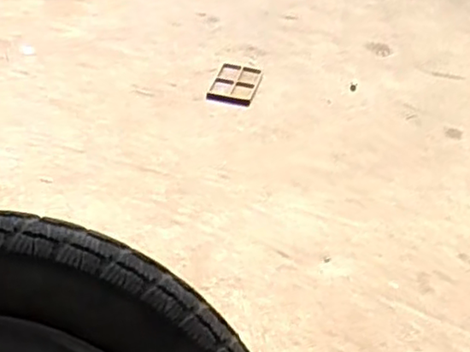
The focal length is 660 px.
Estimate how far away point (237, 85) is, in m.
0.98
